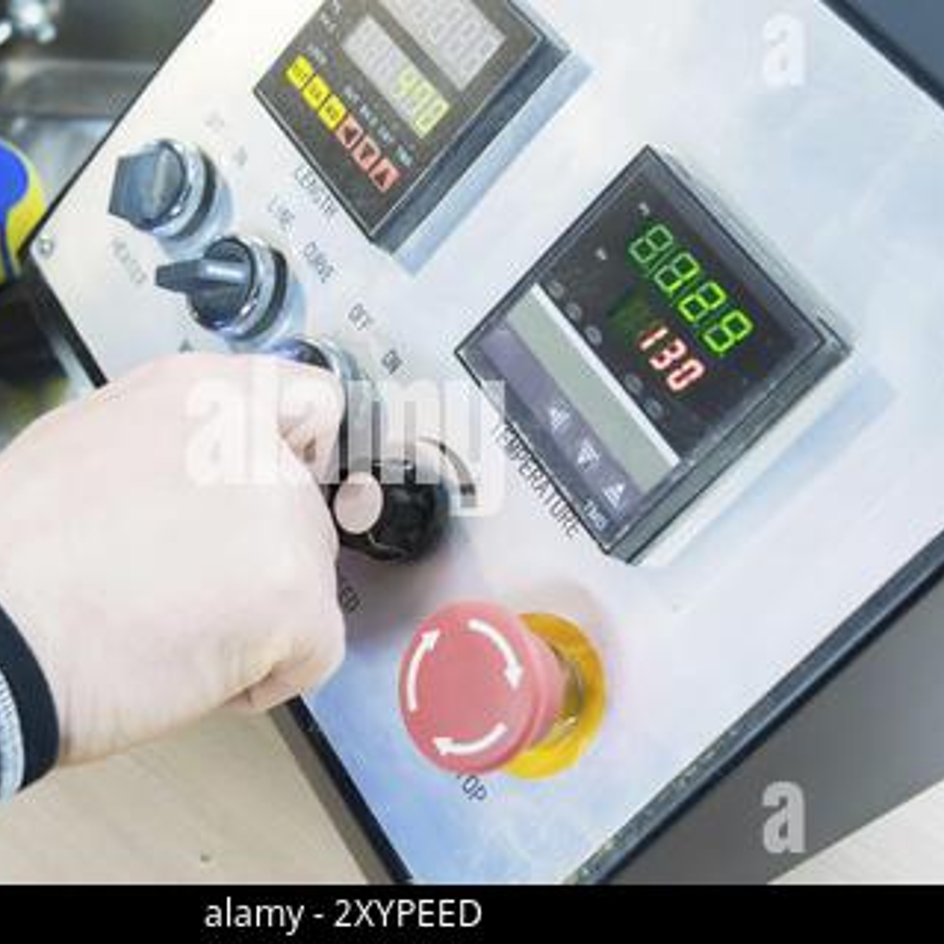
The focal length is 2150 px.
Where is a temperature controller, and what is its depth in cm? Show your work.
Location: (647, 355)
Edge pixels: (585, 526), (703, 202)
Size in pixels = √((703 − 585)² + (526 − 202)²) = 345 px
Actual size ≈ 9.3 cm
Distance from the camera = focal length × actual size / size in pixels = 2150 × 9.3 / 345 = 58.0 cm
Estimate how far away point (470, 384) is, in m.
0.622
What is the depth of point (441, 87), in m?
0.627
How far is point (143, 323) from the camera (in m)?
0.710
